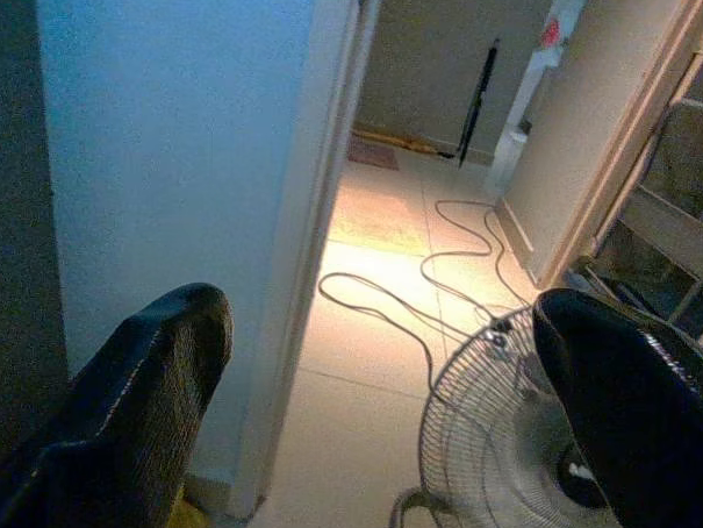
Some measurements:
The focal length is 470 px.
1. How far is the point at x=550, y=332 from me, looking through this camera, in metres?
0.094 m or so.
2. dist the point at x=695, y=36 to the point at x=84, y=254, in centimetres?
155.1 cm
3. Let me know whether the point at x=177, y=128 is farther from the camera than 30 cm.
Yes.
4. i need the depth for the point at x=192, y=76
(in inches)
The point at x=192, y=76 sits about 18.4 in away.
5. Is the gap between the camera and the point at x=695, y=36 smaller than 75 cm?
No.
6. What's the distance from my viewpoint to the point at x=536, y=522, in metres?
About 0.634 m from the camera.
